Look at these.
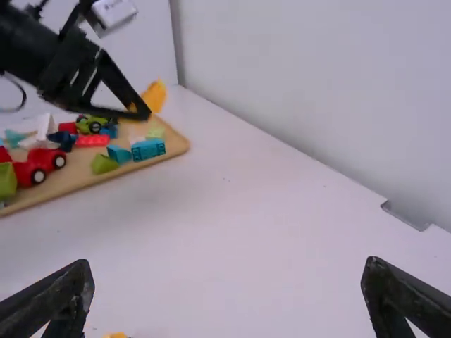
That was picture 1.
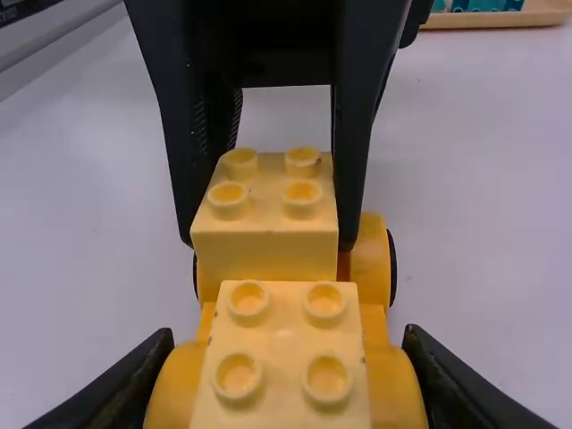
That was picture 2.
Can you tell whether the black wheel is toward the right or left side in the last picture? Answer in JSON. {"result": "right"}
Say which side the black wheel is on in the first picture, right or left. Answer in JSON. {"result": "left"}
